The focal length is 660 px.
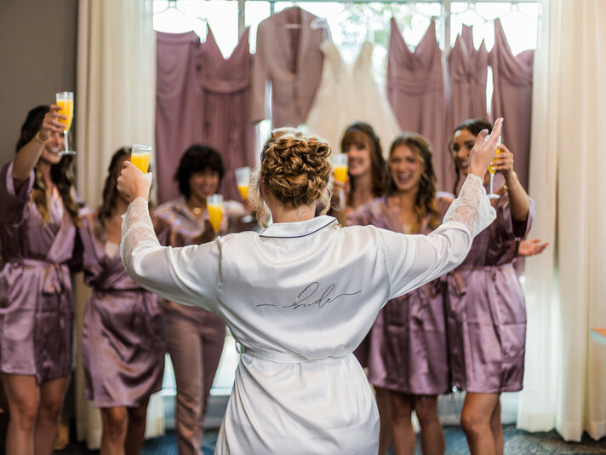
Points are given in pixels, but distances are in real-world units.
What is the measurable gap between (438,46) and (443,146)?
552 mm

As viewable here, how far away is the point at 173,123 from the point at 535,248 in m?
2.03

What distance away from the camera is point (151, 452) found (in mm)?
3344

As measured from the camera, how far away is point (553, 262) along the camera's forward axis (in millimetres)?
3643

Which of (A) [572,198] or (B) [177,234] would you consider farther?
(A) [572,198]

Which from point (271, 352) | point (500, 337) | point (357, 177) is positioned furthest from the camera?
point (357, 177)

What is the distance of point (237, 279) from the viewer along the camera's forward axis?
147cm

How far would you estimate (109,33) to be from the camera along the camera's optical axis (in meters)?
3.47

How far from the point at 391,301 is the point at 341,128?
47.2 inches

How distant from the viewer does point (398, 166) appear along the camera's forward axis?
281 centimetres

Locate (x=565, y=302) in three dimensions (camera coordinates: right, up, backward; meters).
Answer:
(1.42, -0.41, -3.59)

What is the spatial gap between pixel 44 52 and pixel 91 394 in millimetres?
1943

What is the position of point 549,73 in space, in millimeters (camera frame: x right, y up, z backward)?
(1334, 832, -3603)

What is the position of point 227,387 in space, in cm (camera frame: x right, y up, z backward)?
(-45, -95, -395)

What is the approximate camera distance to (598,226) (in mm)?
3550

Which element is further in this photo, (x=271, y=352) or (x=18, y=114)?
(x=18, y=114)

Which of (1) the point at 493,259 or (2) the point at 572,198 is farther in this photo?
(2) the point at 572,198

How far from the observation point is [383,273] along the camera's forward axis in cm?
153

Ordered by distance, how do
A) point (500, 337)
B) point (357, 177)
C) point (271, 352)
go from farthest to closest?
point (357, 177), point (500, 337), point (271, 352)

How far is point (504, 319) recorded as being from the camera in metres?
2.56

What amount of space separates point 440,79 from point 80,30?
1952 mm

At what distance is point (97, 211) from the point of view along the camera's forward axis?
9.05 ft

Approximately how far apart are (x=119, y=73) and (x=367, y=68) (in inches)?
52.5
